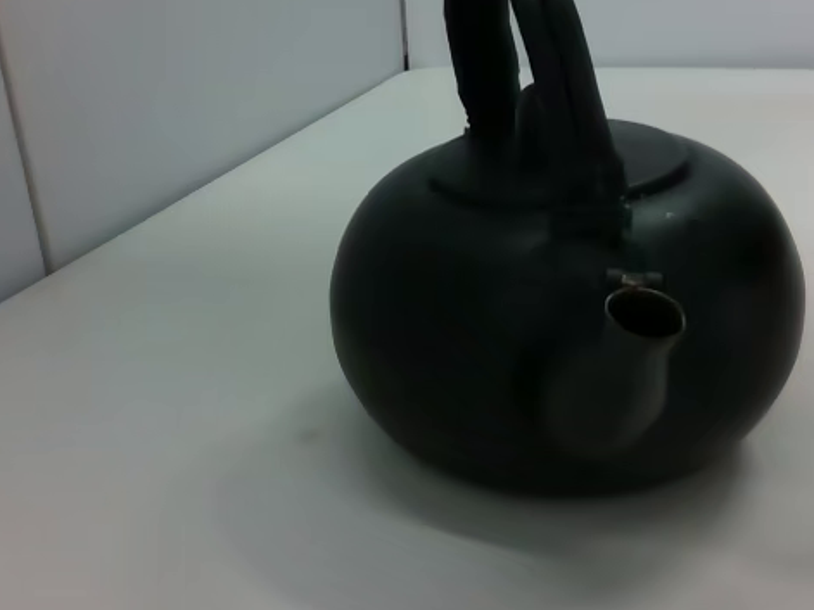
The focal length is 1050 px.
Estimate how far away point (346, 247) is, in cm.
31.7
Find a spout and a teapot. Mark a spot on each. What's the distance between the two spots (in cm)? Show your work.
Spout: at (607, 389), depth ~ 24.7 cm
Teapot: at (567, 299), depth ~ 25.6 cm
Difference in the image plane ~ 2.2 cm
Depth difference = 25.6 - 24.7 = 0.9 cm
Total distance = sqrt(difference in the image plane**2 + depth difference**2) = sqrt(2.2**2 + 0.9**2) = 2.4 cm
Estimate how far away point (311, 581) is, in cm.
28.2
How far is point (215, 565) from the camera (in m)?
0.292
